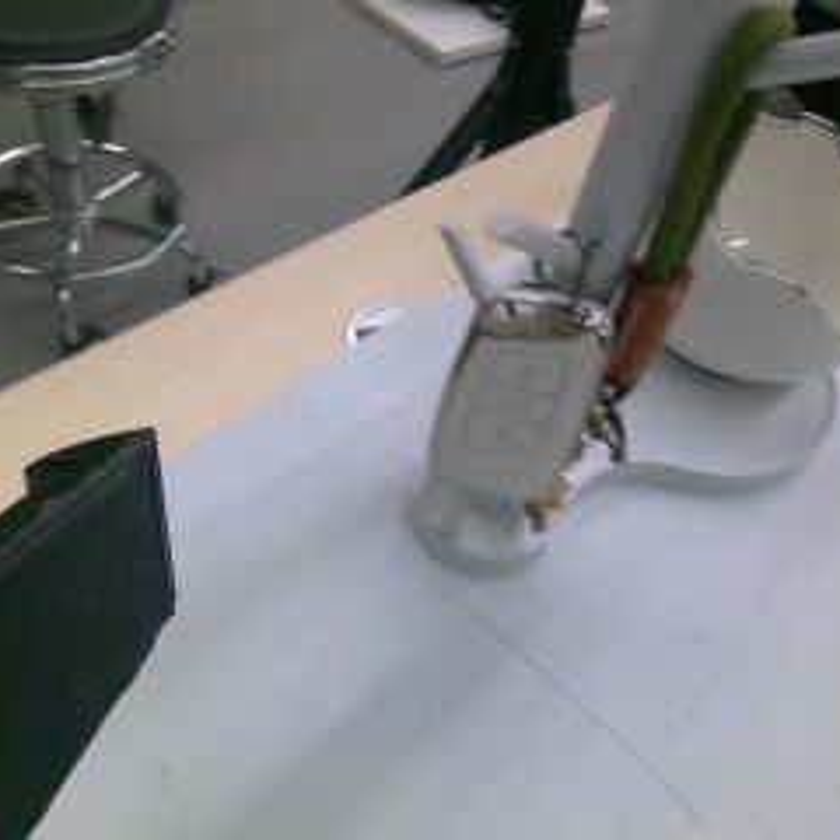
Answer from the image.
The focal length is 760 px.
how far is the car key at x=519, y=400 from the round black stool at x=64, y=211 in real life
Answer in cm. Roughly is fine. My estimate is 107 cm.
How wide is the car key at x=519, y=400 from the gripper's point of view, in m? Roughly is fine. It measures about 0.04 m.
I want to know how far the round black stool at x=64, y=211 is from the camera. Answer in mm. Looks like 1068 mm.
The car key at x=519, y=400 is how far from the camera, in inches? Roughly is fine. 8 in, roughly.
